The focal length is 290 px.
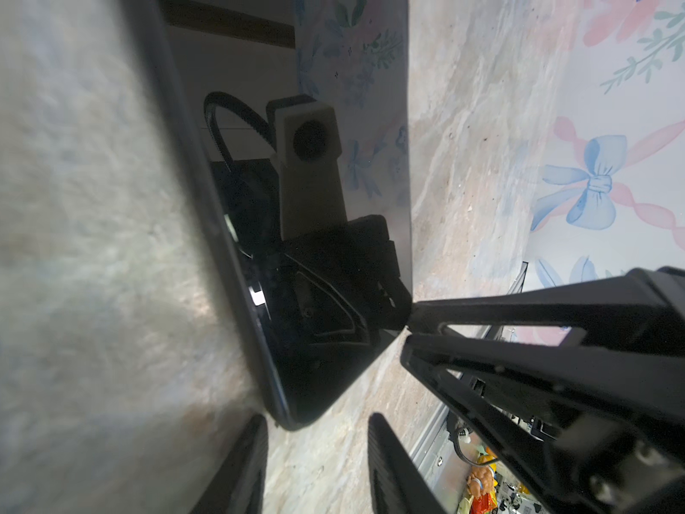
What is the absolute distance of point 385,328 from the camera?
0.405 ft

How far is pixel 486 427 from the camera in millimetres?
110

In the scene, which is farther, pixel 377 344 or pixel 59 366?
pixel 377 344

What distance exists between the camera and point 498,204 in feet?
1.00

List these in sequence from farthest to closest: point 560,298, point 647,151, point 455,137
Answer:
1. point 647,151
2. point 455,137
3. point 560,298

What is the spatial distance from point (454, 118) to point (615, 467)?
0.498 feet

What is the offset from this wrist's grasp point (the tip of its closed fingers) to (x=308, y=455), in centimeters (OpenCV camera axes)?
(-0.6, 2.8, 2.9)

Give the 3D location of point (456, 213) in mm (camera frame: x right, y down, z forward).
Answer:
(77, -27, 207)

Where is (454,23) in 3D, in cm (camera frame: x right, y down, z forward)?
(5.2, -10.3, 14.4)

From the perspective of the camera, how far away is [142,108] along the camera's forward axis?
0.05 m

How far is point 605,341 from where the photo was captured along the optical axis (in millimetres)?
113

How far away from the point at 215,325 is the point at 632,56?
26.40 inches

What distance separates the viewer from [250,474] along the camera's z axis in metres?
0.07

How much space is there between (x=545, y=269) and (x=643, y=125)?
24.9cm

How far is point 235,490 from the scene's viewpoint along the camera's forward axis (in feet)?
0.20

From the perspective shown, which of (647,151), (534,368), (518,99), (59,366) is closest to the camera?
(59,366)

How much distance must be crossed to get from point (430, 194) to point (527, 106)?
0.22m

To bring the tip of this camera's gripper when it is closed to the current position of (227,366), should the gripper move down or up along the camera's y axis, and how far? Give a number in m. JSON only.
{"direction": "up", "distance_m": 0.024}

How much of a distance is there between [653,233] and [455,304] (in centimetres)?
58.6

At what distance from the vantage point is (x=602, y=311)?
10.9 cm

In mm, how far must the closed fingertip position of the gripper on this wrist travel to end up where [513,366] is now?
66

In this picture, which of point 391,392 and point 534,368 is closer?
point 534,368

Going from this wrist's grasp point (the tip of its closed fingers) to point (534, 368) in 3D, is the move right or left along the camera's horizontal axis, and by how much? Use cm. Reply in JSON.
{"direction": "right", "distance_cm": 6.7}

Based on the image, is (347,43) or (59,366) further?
(347,43)

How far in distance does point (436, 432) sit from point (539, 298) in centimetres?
24.9

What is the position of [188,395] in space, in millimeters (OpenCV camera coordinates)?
(-40, 33, 70)

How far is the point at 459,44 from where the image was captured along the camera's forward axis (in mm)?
153
